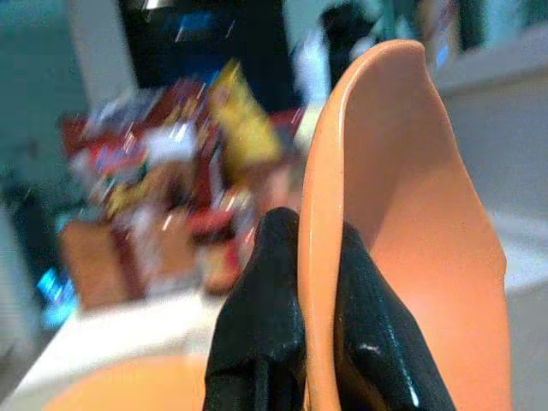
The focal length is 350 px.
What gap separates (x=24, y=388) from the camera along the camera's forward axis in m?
0.322

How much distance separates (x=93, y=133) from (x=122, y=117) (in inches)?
1.61

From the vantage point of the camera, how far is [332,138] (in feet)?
0.247

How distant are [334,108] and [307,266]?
38 mm

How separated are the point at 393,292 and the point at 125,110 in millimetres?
475

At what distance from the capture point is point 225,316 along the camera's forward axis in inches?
2.40

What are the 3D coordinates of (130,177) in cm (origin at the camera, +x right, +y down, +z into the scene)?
(-18.6, -3.3, 44.1)

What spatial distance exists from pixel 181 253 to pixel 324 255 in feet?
1.372

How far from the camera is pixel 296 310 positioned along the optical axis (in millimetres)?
59

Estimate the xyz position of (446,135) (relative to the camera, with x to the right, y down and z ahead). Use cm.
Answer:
(7.2, -2.9, 14.6)

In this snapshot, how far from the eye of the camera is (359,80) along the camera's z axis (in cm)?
9.1

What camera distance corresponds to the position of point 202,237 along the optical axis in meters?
0.425

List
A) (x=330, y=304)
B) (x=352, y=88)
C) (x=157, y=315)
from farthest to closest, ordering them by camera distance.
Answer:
(x=157, y=315) → (x=352, y=88) → (x=330, y=304)

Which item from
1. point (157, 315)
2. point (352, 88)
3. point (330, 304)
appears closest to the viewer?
point (330, 304)

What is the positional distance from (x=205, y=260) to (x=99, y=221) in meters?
0.152

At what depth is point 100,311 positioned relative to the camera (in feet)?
1.509

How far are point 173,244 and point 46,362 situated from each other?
181 mm

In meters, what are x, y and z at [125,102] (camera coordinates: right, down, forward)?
(-0.204, -0.137, 0.468)

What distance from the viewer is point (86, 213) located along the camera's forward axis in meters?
0.462

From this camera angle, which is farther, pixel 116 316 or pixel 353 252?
pixel 116 316

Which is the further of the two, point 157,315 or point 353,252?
point 157,315

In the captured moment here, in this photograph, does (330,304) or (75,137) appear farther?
(75,137)

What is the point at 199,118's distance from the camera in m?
0.457
